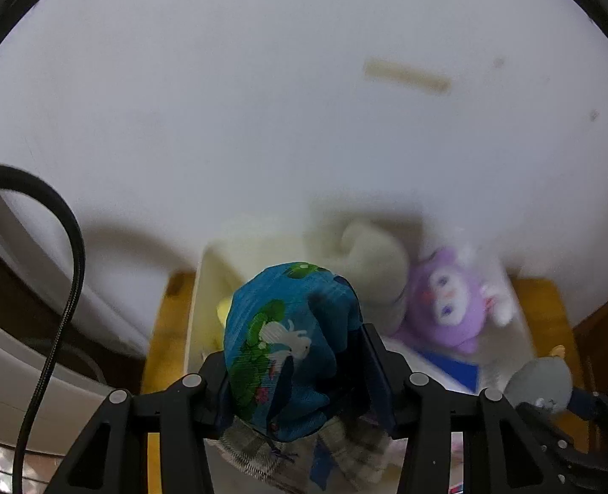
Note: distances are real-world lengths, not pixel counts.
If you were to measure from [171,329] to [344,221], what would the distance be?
223 millimetres

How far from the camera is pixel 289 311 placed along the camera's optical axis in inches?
3.13

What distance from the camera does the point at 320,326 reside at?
85 mm

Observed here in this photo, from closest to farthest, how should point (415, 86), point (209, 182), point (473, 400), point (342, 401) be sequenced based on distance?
point (473, 400), point (342, 401), point (415, 86), point (209, 182)

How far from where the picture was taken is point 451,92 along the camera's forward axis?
0.135 m

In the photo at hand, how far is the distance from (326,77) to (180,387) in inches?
6.79

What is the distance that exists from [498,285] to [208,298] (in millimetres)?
289

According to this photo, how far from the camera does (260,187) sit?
0.198 metres

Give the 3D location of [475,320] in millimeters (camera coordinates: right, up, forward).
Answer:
(158, -65, 194)

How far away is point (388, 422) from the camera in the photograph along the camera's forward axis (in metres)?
0.061

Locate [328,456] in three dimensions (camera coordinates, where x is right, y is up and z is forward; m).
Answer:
(0.016, -0.131, 0.124)

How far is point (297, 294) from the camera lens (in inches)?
3.35

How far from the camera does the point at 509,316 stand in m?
0.187

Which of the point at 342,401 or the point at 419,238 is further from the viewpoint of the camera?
the point at 419,238

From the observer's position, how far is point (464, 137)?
0.525 ft

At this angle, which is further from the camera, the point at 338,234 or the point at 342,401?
the point at 338,234

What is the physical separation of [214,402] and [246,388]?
0.040 ft

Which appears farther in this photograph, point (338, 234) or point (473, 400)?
point (338, 234)

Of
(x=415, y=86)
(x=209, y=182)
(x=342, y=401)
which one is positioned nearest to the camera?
(x=342, y=401)

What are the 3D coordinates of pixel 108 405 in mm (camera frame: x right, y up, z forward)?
(-59, -46, 50)

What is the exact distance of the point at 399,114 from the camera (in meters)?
0.154

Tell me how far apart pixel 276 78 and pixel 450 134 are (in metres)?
0.130

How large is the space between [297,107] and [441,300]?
0.195 meters
